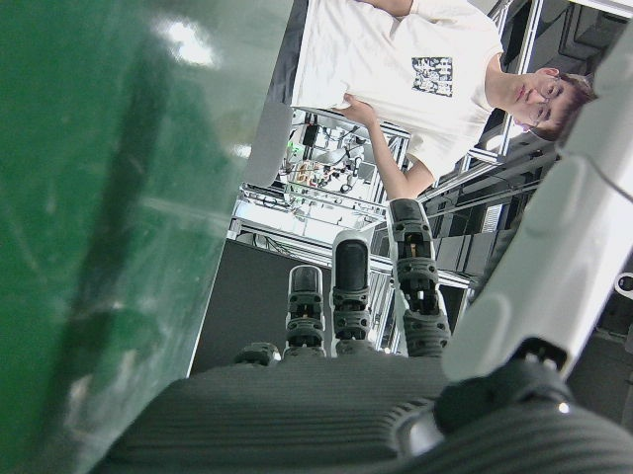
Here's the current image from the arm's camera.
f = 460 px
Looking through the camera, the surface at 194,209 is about 0.167 m away.
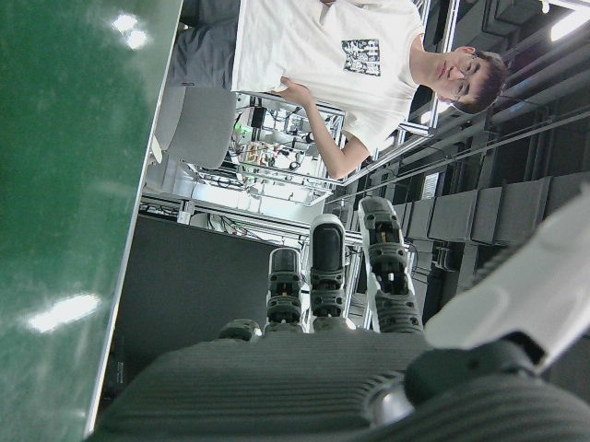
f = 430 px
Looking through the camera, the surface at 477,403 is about 0.072 m away.
